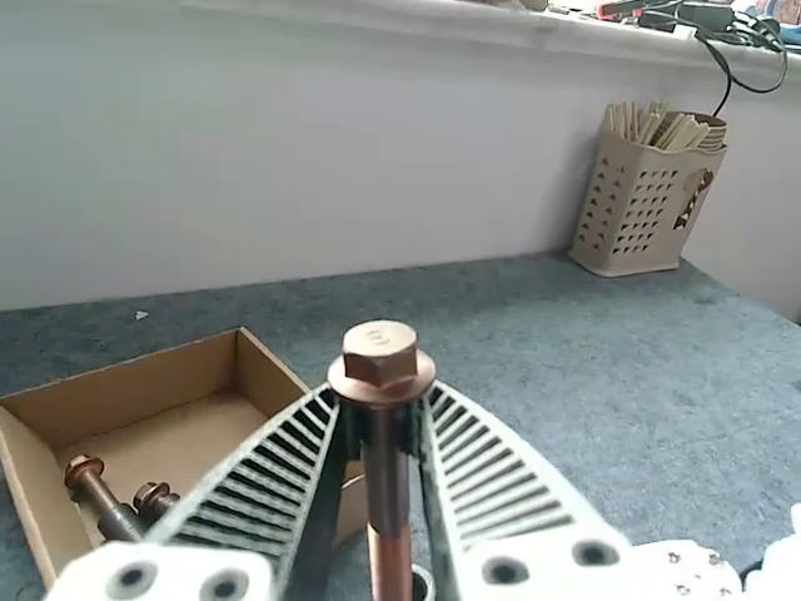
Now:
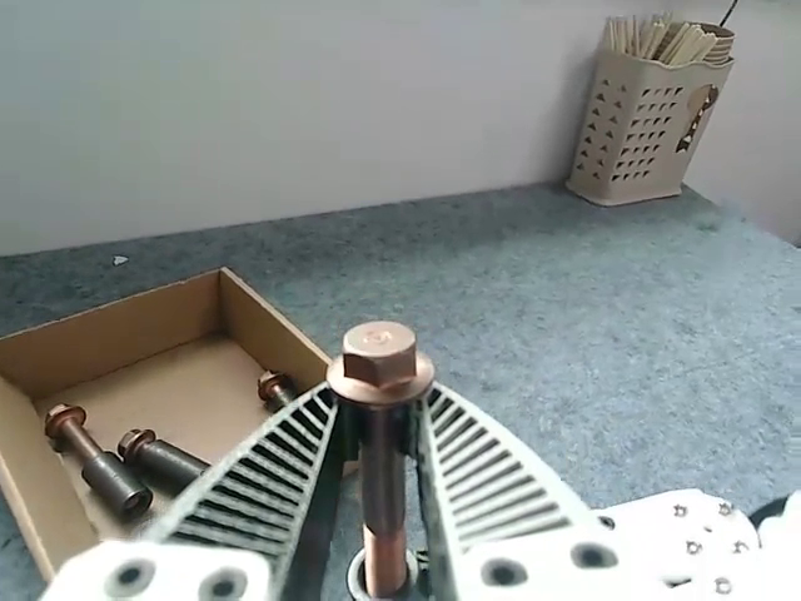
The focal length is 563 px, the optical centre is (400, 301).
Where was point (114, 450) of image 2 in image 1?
[130, 502]
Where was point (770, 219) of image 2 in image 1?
[767, 294]
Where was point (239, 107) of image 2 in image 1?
[263, 176]
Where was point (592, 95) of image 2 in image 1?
[594, 174]
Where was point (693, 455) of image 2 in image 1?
[693, 527]
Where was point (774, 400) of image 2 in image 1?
[773, 474]
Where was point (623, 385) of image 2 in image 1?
[624, 454]
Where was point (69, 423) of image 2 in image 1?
[88, 474]
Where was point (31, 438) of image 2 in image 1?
[52, 487]
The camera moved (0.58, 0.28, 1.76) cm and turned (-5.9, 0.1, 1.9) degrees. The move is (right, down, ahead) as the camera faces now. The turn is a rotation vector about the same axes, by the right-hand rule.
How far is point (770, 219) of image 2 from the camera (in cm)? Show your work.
Match in image 1: (767, 294)
Lens distortion: small
Without the rotation = (767, 294) rotated by (5.9, -0.1, -1.9) degrees = (767, 224)
Shift in y = 224 - 219 = 5 px, too small to triangulate
Depth ≈ 94.2 cm
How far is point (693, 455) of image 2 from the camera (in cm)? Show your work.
Match in image 1: (693, 527)
Lens distortion: small
Without the rotation = (693, 527) rotated by (5.9, -0.1, -1.9) degrees = (688, 453)
Shift in x = 688 - 693 = -5 px, too small to triangulate
Depth ≈ 35.2 cm
